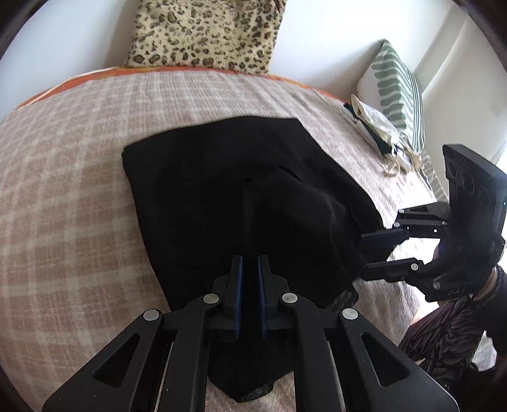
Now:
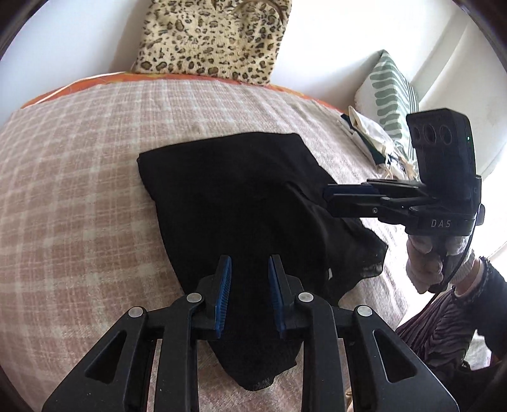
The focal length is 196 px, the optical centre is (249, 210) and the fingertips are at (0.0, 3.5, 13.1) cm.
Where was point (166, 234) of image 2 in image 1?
[146, 233]
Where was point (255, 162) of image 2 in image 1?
[248, 148]
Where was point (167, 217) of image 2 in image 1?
[150, 212]
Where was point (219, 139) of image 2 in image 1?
[210, 124]
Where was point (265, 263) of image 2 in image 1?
[255, 262]
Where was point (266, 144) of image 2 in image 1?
[262, 130]
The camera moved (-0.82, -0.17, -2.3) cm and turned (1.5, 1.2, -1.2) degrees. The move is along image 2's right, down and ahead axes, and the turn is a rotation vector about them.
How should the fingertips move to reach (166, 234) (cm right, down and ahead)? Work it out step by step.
Match in image 1: (146, 233)
Lens distortion: too large to triangulate
Estimated depth ≈ 14.8 cm
Right of the camera ≈ -6.8 cm
Down from the camera ≈ 2.0 cm
From the fingertips = (right, down, depth) − fingertips = (-6.8, 2.0, 14.8) − (0.0, 3.5, 13.1) = (-6.8, -1.5, 1.7) cm
Is that point where the fingertips would close? no
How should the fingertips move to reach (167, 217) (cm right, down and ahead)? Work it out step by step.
Match in image 1: (150, 212)
Lens distortion: too large to triangulate
Estimated depth ≈ 15.3 cm
Right of the camera ≈ -6.8 cm
Down from the camera ≈ 0.6 cm
From the fingertips = (right, down, depth) − fingertips = (-6.8, 0.6, 15.3) − (0.0, 3.5, 13.1) = (-6.8, -2.9, 2.2) cm
Is that point where the fingertips would close? no
